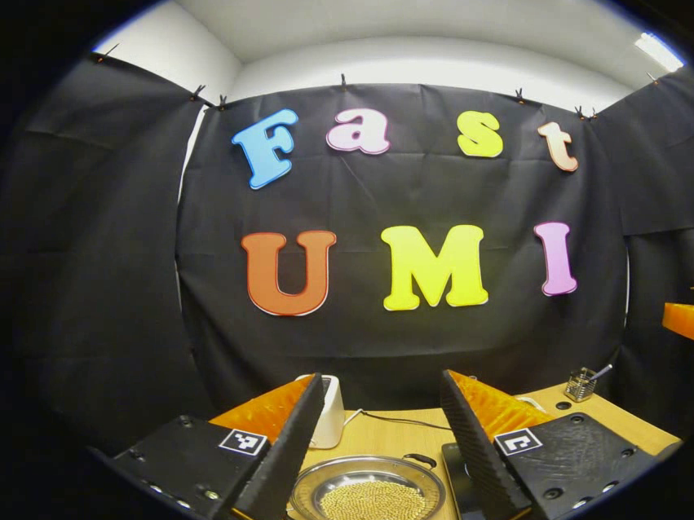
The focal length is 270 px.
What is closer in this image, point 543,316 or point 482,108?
point 543,316

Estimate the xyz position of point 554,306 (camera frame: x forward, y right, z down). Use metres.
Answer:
(0.708, 0.741, 0.192)

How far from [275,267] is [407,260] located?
0.42 meters

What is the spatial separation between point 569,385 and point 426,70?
1603 mm

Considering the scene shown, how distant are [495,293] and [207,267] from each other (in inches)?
38.92

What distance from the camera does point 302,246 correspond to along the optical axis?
82.1 centimetres

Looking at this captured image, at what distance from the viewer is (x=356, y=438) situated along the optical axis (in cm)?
53.2

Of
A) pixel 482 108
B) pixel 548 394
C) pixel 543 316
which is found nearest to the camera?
pixel 548 394

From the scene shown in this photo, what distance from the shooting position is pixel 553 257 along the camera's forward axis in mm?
720

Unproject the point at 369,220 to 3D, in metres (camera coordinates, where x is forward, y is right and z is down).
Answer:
(0.825, 0.069, -0.144)

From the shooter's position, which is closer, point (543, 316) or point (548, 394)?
point (548, 394)

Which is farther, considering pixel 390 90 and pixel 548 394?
pixel 390 90

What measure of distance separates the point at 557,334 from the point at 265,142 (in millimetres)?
1366

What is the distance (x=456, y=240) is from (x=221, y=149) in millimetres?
967

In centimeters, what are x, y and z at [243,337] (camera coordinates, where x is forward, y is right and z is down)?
(79.5, -35.6, 28.7)

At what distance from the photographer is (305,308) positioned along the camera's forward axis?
801mm

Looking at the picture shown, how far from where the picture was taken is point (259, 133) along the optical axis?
86.5 centimetres

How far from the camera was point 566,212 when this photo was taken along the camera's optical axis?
0.73m

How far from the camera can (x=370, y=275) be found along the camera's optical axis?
807mm

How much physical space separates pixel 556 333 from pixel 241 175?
1.33 metres

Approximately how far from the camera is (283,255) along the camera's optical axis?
819mm

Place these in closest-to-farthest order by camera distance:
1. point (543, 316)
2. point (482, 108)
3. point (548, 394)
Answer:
point (548, 394), point (543, 316), point (482, 108)

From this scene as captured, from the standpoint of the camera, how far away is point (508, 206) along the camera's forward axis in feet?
2.54
